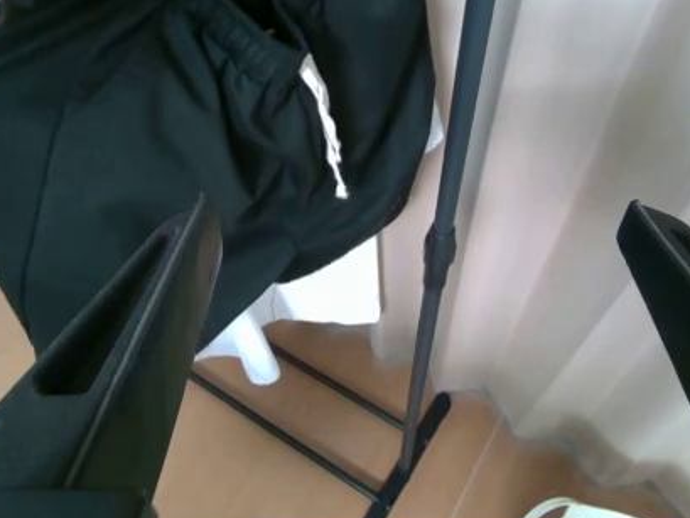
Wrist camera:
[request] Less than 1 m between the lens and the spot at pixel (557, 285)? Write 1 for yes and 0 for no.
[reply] 1
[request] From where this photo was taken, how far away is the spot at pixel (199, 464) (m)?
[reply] I'd estimate 1.196 m.
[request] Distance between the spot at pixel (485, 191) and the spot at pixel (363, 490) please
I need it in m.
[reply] Around 0.700 m, point to point.
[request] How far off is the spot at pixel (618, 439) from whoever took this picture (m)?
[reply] Depth: 1.079 m.
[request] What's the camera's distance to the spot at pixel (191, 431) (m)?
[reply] 1.236 m or so.
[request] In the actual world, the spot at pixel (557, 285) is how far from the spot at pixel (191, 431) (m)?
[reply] Roughly 0.849 m.
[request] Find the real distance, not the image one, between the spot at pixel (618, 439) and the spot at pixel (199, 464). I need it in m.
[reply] About 0.878 m apart.
